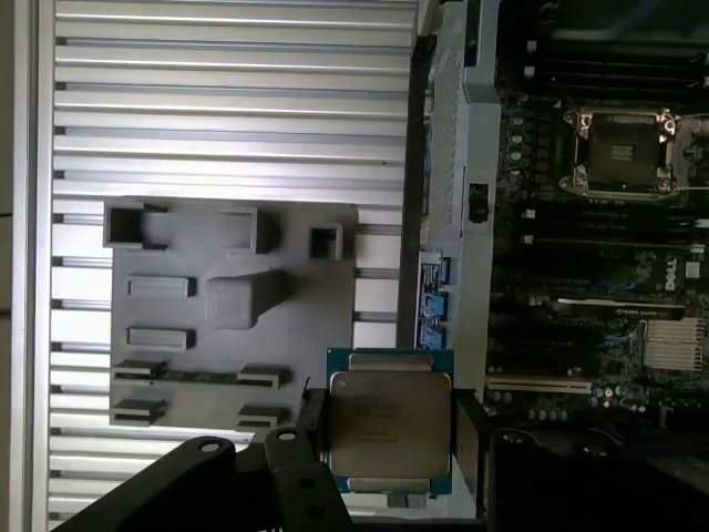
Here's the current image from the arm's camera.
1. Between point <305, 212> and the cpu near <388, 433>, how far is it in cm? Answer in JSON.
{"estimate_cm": 26.5}
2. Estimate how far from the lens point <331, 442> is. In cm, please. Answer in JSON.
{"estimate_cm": 15.6}
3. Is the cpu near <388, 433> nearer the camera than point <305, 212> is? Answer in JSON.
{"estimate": true}
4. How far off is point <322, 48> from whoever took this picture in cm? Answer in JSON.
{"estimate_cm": 38.7}
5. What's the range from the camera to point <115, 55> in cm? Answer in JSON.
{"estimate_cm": 39.2}
